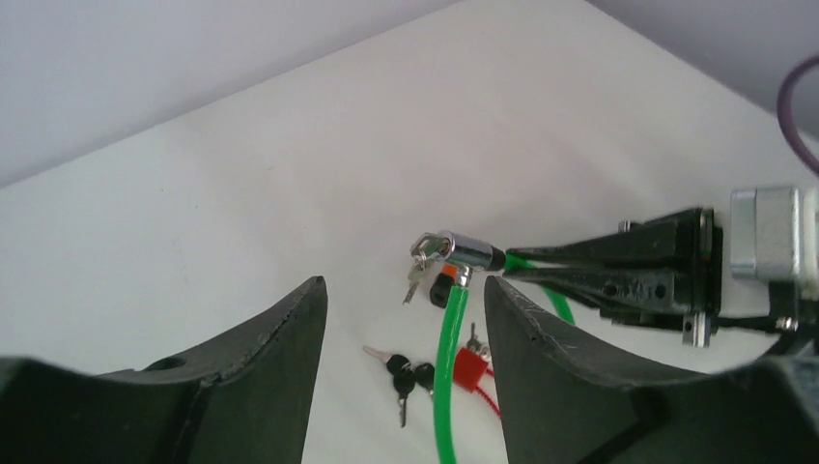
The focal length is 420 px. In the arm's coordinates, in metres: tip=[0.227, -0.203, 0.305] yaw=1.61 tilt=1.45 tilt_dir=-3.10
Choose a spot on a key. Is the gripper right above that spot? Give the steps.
Key: at (405, 377)
Where the gripper would land: (414, 417)
Gap right in the picture ≈ -0.010 m
Gap up in the picture ≈ 0.036 m
Picture right, in the arm's axes = (cos(yaw), sin(yaw)) = (cos(1.61), sin(1.61)) = (-0.039, 0.999)
Picture up, in the arm's axes = (-sin(yaw), cos(yaw)) = (-0.999, -0.039)
Move = gap right · picture right + gap up · picture up = -0.010 · (-0.039, 0.999) + 0.036 · (-0.999, -0.039) = (-0.036, -0.011) m
Goal = tip + move = (0.227, -0.203) + (-0.036, -0.011) = (0.191, -0.214) m
Distance to move = √((-0.036)² + (-0.011)²) = 0.038 m
Lined up (within 0.02 m)? 0.038 ≥ 0.02, so no
